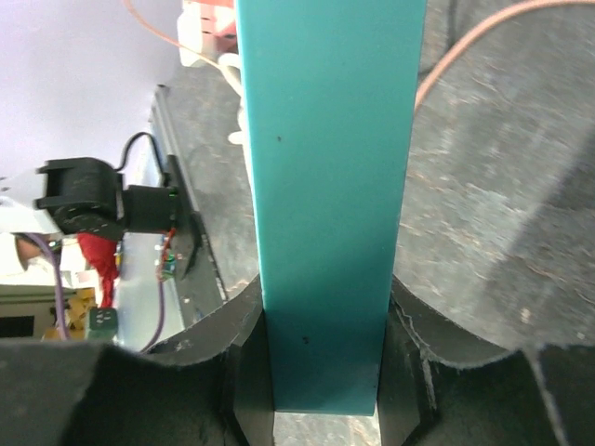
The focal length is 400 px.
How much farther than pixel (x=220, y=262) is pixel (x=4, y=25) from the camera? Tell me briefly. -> The front-to-back separation from pixel (x=220, y=262) back to pixel (x=4, y=25) is 19.4 cm.
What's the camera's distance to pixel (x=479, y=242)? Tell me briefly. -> Pixel (x=479, y=242) lies at roughly 16.9 cm from the camera.
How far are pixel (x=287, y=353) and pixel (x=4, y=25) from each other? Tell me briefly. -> The segment joining pixel (x=287, y=353) and pixel (x=4, y=25) has a length of 74.4 cm.
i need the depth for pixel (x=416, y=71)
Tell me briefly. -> Measured from the camera, pixel (x=416, y=71) is 6.9 cm away.
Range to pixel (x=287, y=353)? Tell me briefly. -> From the viewpoint of this photo, pixel (x=287, y=353) is 10.7 cm away.
